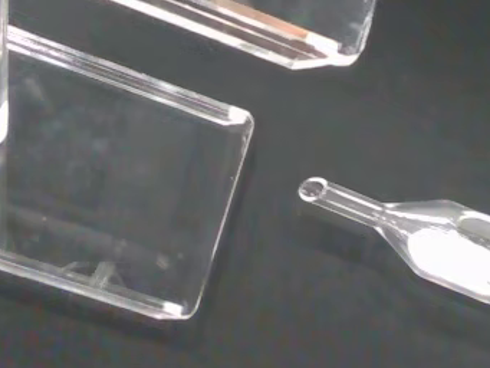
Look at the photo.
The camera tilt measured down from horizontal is 64 degrees.
